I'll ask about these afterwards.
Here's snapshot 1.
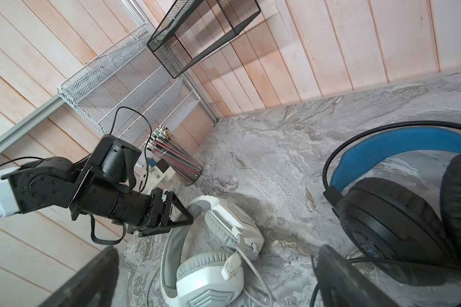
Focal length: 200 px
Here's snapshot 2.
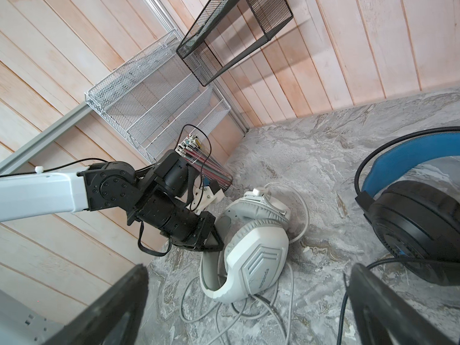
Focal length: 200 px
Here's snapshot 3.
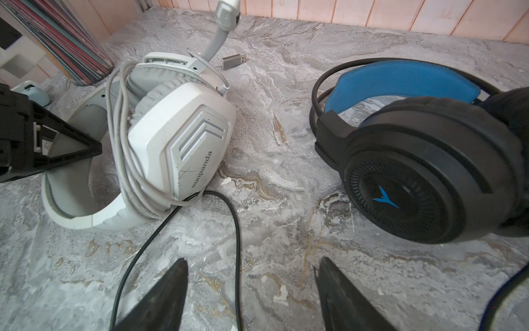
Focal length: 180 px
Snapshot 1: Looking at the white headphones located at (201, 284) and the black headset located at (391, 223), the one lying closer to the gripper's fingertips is the black headset.
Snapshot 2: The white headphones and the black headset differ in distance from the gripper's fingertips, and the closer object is the black headset.
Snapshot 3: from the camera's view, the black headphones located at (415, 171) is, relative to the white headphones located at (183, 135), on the right.
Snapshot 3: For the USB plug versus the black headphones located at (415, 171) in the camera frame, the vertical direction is up.
